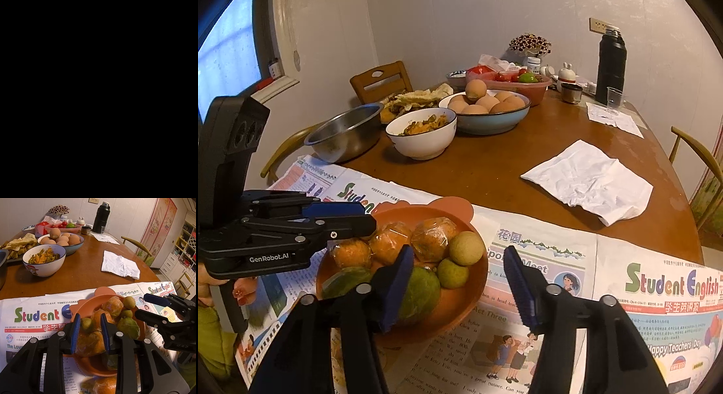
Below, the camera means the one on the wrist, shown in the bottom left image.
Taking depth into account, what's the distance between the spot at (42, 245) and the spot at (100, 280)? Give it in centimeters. ~20.3 cm
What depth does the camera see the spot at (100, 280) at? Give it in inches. ~10.1 in
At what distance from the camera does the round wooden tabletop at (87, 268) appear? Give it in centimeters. ~27.5 cm
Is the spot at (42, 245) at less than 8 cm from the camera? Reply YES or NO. NO
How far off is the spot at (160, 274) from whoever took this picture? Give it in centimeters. ~240.5 cm
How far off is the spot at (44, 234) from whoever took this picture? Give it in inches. ~14.4 in
